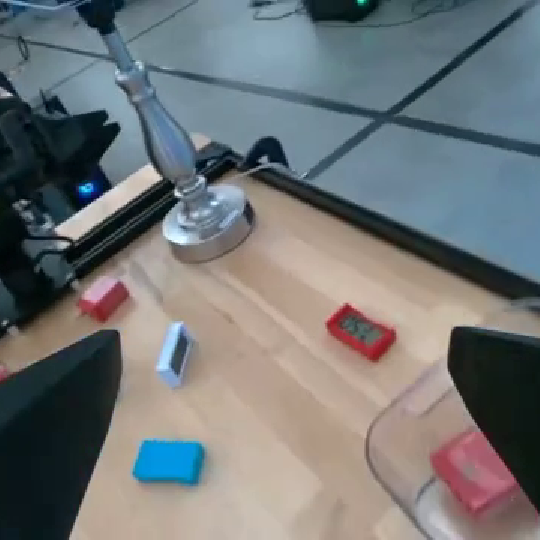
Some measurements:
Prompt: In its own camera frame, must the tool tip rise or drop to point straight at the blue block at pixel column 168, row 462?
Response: down

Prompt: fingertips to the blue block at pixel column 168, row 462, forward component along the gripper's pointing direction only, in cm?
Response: about 25.6cm

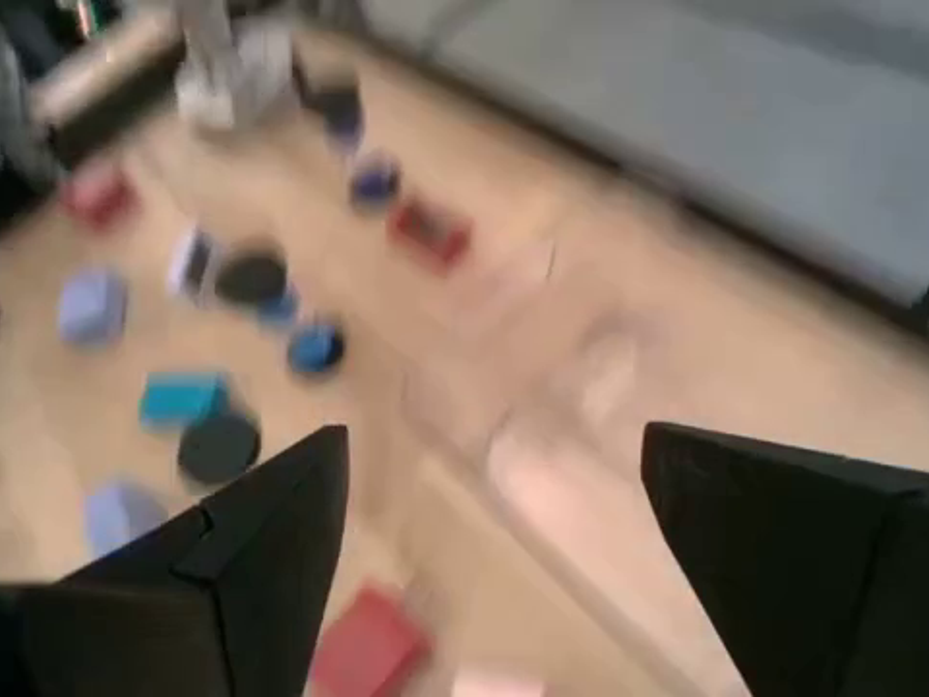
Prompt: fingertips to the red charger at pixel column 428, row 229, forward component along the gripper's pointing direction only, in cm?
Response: about 37.8cm

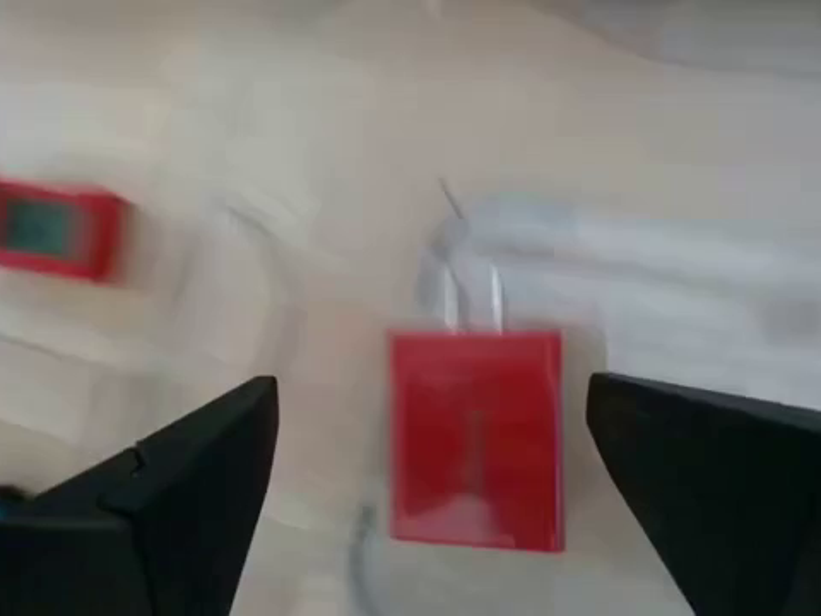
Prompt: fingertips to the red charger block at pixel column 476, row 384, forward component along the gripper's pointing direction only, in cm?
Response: about 3.1cm

